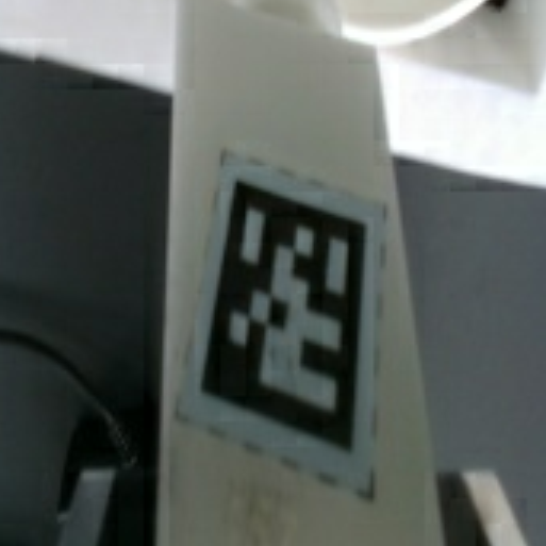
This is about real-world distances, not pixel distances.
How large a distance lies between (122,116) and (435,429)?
0.636 ft

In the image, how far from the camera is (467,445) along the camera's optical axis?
0.294m

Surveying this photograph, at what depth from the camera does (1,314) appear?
9.50 inches

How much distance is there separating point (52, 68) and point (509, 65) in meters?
0.161

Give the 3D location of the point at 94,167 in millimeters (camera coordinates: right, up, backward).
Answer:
(-74, 25, -206)

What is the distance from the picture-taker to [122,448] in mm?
260

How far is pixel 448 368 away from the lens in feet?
0.871

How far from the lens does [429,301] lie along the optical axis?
0.244m

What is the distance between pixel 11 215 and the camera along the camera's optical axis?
215mm

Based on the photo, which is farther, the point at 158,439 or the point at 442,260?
the point at 158,439

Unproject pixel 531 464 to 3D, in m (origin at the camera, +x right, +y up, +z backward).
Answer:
(0.149, -0.062, -0.302)

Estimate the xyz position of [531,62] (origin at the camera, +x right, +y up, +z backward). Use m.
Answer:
(0.081, 0.037, -0.160)

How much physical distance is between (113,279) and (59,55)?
0.307 ft

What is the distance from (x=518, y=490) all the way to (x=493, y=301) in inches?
4.13

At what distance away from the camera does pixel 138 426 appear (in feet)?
0.896

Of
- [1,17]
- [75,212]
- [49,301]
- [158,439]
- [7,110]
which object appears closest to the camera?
[1,17]

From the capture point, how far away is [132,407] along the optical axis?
0.901 feet

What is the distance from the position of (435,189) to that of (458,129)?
5.1 cm

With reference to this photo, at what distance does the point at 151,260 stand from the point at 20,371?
88mm

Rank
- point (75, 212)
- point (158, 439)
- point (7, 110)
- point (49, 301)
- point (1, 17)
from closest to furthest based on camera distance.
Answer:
point (1, 17)
point (7, 110)
point (75, 212)
point (49, 301)
point (158, 439)

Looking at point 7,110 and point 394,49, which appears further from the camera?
point 7,110

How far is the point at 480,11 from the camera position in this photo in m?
0.177
